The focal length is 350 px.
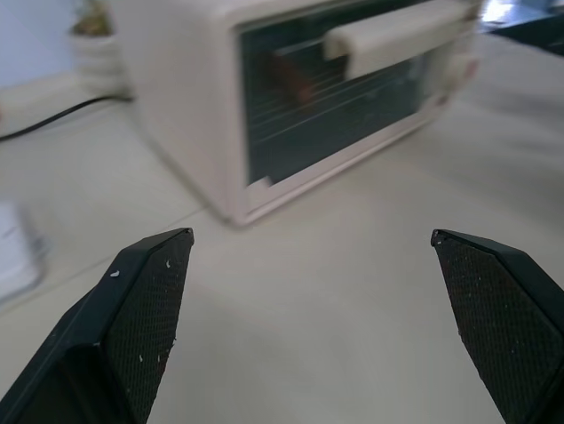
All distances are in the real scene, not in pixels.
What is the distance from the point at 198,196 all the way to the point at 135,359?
0.950 ft

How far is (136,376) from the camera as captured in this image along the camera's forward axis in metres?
0.065

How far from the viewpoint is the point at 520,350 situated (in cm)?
6.6

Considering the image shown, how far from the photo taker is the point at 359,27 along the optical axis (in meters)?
0.227

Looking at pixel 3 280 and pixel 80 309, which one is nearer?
pixel 80 309

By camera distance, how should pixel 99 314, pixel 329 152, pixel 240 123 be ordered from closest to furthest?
pixel 99 314
pixel 240 123
pixel 329 152

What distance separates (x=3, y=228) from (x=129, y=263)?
0.297 meters

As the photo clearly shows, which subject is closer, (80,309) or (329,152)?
(80,309)

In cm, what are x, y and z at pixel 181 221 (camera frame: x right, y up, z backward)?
(-9.3, -0.9, -32.4)

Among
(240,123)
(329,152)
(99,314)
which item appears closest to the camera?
(99,314)

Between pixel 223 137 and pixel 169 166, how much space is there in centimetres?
15.2

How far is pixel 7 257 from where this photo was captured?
0.888 feet

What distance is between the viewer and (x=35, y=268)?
28.1cm

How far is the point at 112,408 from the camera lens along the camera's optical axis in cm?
6.1

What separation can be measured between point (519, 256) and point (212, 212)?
0.282 meters

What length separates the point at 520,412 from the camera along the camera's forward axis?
6.4cm

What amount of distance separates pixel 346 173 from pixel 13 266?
0.309m

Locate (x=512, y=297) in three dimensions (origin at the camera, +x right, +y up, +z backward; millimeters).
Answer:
(46, -17, -69)

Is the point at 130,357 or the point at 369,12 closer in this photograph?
the point at 130,357

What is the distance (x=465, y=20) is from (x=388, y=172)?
0.153 meters

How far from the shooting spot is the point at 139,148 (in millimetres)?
397

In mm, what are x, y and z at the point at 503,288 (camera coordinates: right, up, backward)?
(46, -16, -72)

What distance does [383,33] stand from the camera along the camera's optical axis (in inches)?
8.96
